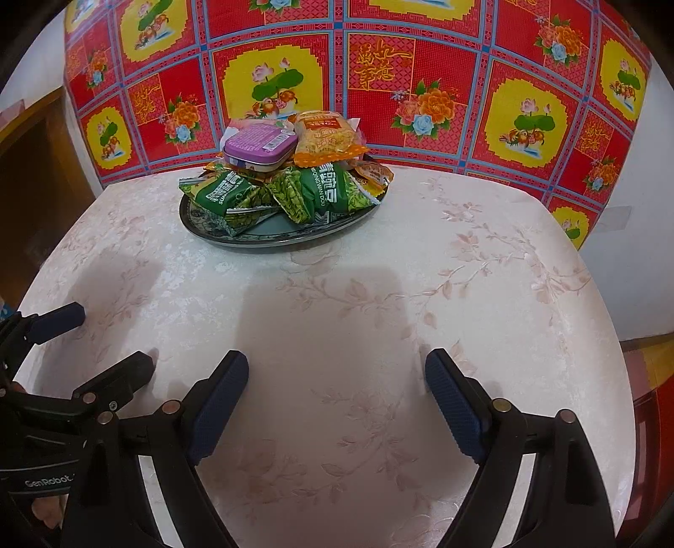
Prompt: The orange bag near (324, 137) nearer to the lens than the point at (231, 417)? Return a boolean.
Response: false

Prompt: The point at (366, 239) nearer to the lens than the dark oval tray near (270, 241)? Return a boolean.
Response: false

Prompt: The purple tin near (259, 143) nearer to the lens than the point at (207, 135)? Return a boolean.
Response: true

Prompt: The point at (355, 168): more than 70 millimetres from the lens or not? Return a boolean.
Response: true

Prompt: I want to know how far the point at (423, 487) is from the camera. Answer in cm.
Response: 7.8 centimetres

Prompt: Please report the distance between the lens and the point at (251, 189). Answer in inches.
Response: 5.9 inches

